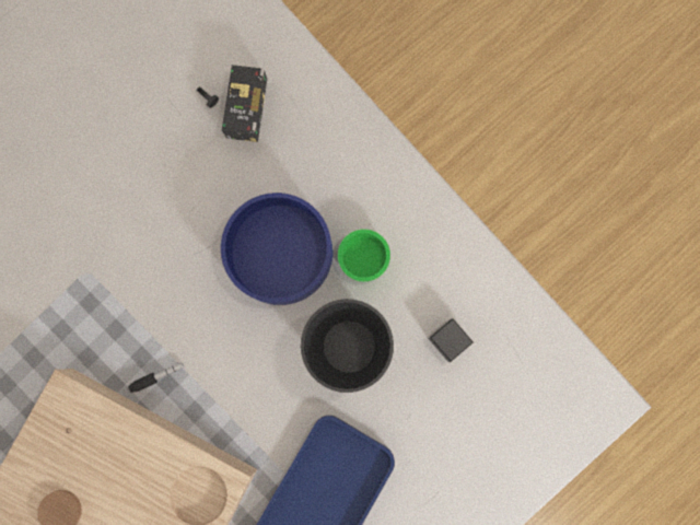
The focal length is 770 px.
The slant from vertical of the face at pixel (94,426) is 90 deg.
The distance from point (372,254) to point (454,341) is 0.118 meters.
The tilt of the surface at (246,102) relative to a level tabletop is 0 deg.
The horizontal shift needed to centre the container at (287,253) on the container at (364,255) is 0.083 meters.
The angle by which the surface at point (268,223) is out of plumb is 90 deg.
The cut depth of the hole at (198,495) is 0.013 meters.
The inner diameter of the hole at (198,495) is 0.052 meters.
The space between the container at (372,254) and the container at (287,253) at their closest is 0.005 meters.
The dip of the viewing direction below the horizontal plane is 83 deg.
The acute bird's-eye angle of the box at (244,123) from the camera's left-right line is 83 deg.
